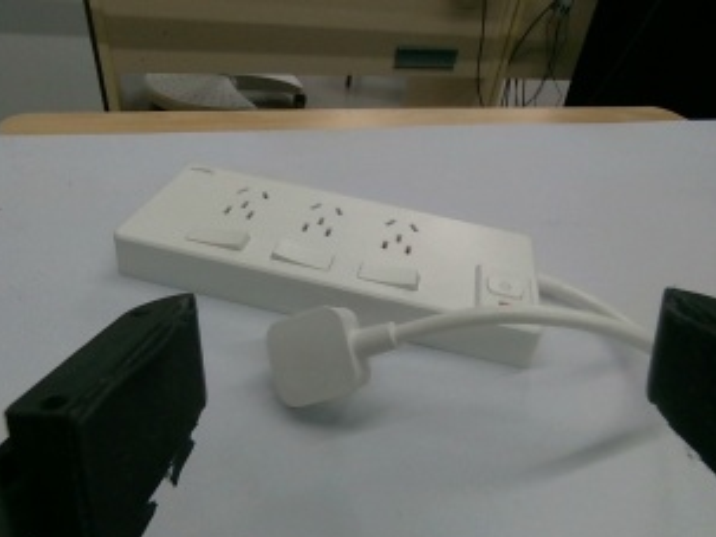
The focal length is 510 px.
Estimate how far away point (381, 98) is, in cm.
226.2
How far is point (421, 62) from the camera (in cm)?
156.3
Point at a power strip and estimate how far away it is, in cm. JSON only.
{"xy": [282, 247], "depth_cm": 25.7}
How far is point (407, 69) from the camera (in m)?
1.56
